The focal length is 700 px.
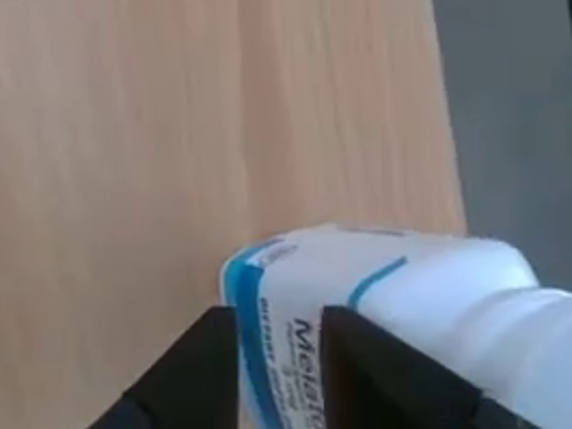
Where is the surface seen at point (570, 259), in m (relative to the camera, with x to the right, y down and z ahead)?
(0.539, 0.089, 1.422)

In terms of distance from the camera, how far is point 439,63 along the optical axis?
0.620 feet

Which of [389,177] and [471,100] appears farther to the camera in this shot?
[471,100]

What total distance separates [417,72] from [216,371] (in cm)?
12.1

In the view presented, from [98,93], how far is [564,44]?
4.601 ft

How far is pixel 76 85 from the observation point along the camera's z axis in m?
0.142

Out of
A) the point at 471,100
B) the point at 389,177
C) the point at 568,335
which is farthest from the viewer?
the point at 471,100

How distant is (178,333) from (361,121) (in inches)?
2.70

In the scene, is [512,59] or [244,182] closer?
[244,182]

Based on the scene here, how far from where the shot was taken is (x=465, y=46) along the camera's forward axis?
128.1cm

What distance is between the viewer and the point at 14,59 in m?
0.136

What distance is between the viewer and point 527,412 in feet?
0.291

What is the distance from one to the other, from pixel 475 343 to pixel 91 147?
0.287 feet

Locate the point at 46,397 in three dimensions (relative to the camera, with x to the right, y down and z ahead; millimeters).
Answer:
(-49, 38, 139)

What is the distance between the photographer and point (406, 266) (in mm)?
108

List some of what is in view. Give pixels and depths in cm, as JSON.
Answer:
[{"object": "white blue-labelled bottle", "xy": [460, 343], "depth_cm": 9.5}]

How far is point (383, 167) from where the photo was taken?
0.595 ft

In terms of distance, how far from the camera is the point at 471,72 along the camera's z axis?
1.288 m
